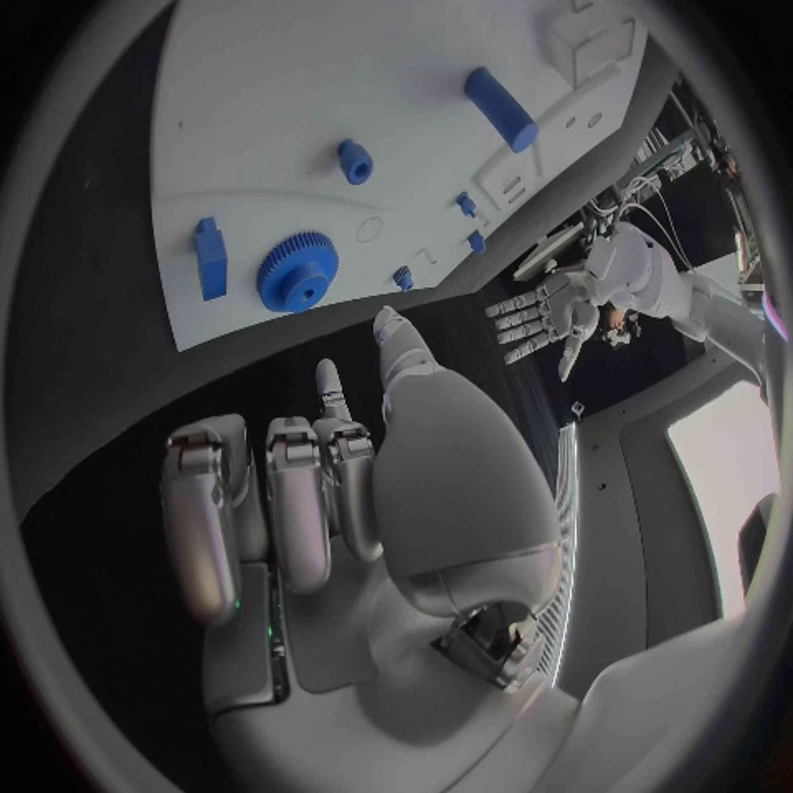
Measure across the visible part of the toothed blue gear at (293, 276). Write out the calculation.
True size ≈ 5.8 cm
Endpoints: (265, 305), (329, 240)
Apparent size = sqrt((329 - 265)^2 + (305 - 240)^2) = 91 px
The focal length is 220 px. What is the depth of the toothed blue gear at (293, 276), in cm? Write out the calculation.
Depth = focal length * true size / apparent size = 220 * 5.8 / 91 = 14.0 cm
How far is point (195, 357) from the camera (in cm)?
14.8
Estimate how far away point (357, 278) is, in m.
0.217
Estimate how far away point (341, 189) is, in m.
0.096
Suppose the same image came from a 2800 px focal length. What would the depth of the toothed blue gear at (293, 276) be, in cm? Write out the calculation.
Depth = focal length * true size / apparent size = 2800 * 5.8 / 91 = 178.5 cm
